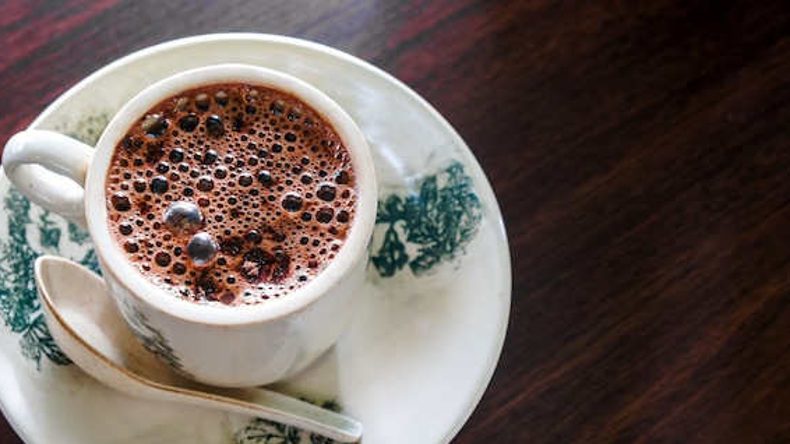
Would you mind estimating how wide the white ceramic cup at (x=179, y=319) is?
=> That'd be about 80 millimeters.
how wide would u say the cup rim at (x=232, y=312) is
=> Just about 76 millimeters.
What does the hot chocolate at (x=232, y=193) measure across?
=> Close to 66 millimeters.
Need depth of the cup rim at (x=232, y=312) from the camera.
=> I'd say 366 millimeters.
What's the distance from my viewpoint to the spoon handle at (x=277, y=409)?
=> The camera is 398 millimeters from the spoon handle at (x=277, y=409).
